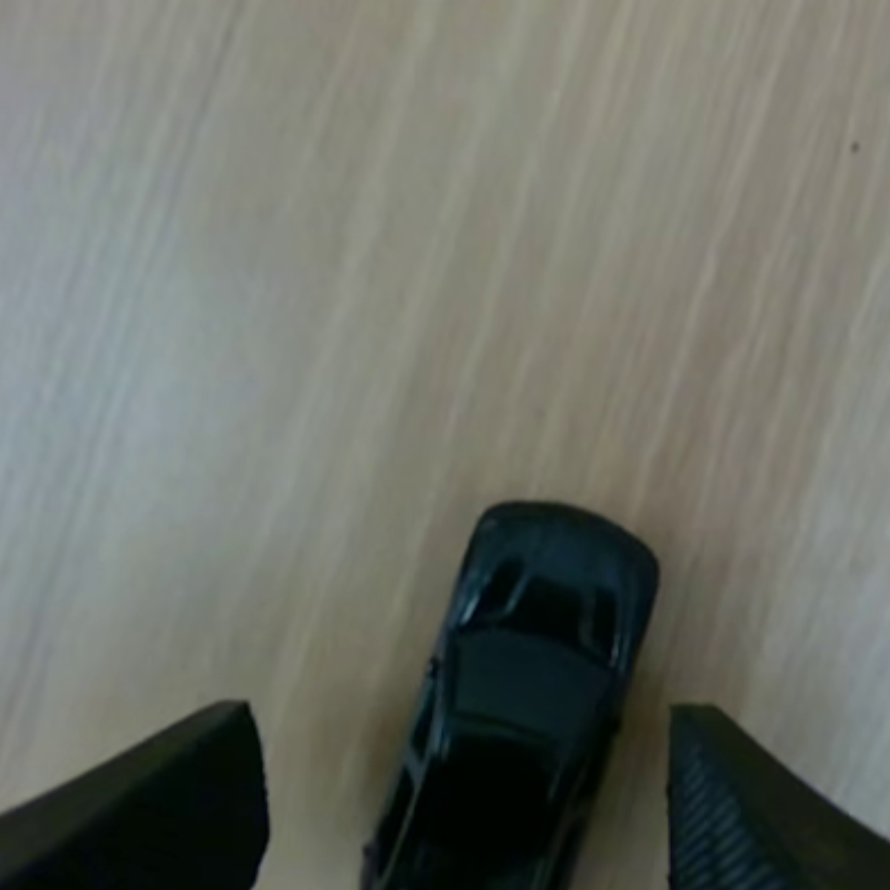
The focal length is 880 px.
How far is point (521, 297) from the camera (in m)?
0.135
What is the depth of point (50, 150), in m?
0.136
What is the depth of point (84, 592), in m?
0.136
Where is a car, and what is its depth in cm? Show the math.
Pixel: (472, 852)
Opposite edges: (414, 724), (598, 785)
Size in the image = √((598 - 414)² + (785 - 724)²) = 194 px
True size ≈ 2.7 cm
Distance from the camera = focal length × true size / size in the image = 880 × 2.7 / 194 = 12.2 cm
